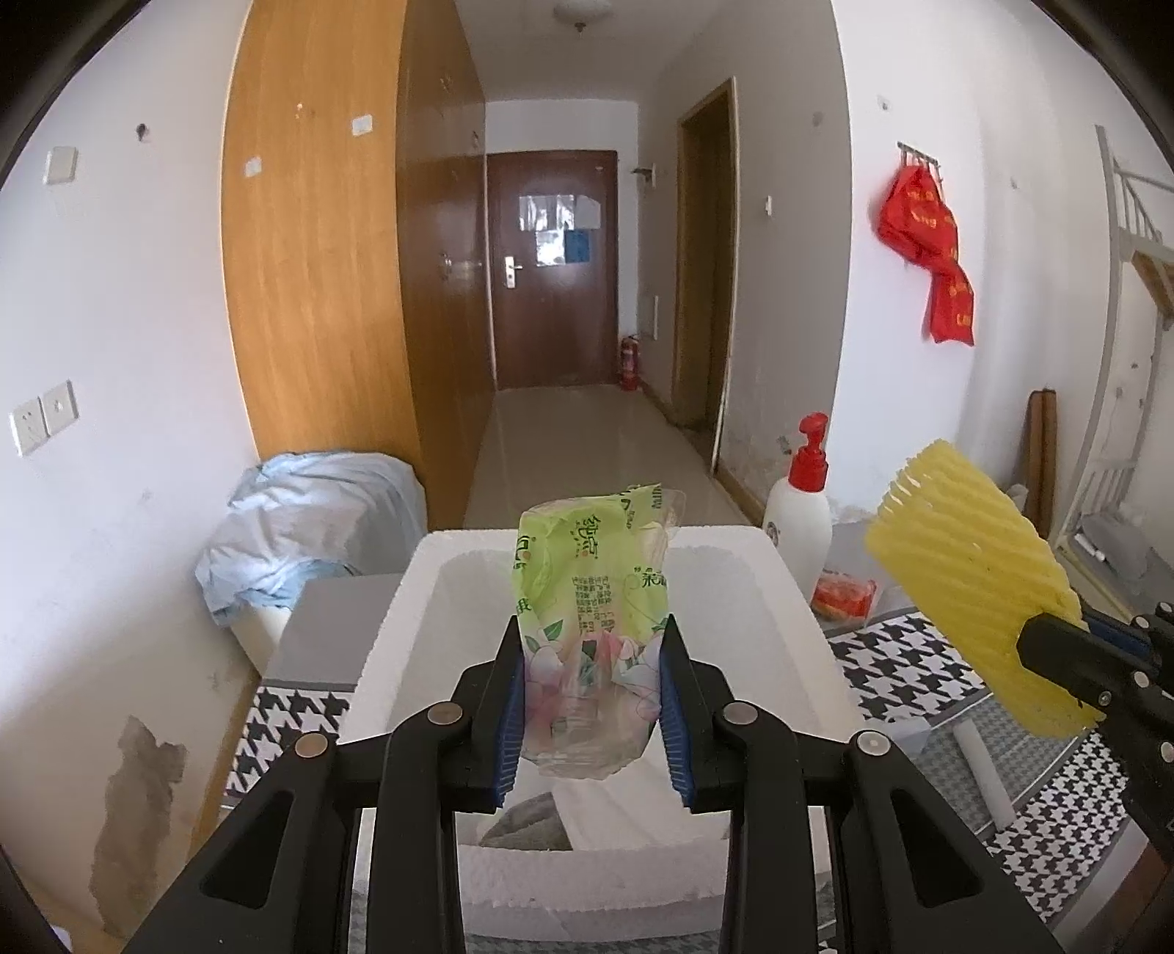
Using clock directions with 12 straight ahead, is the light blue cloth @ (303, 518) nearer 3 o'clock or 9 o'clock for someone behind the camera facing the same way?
9 o'clock.
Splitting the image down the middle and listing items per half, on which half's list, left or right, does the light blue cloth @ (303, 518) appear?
Left.
